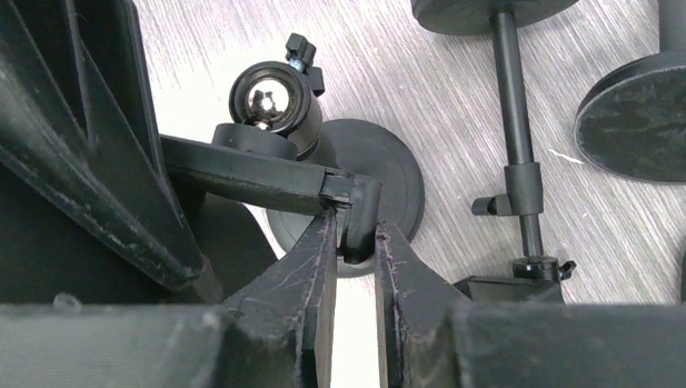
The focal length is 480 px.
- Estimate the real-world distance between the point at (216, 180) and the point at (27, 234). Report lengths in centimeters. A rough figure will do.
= 5
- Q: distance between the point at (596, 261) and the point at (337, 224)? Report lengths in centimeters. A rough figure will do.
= 25
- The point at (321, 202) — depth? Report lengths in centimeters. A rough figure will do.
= 13
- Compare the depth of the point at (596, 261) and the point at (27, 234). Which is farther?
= point at (596, 261)
